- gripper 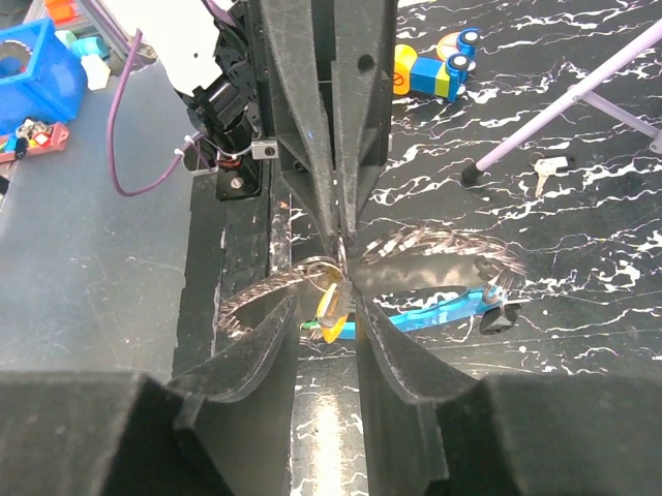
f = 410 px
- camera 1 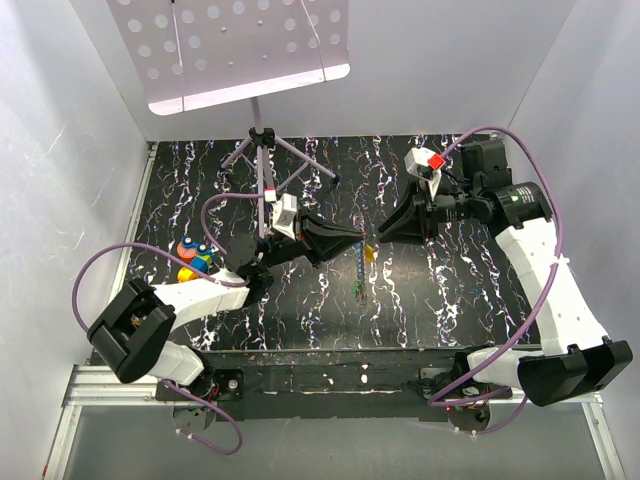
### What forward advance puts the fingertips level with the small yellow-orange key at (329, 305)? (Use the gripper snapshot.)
16 mm.

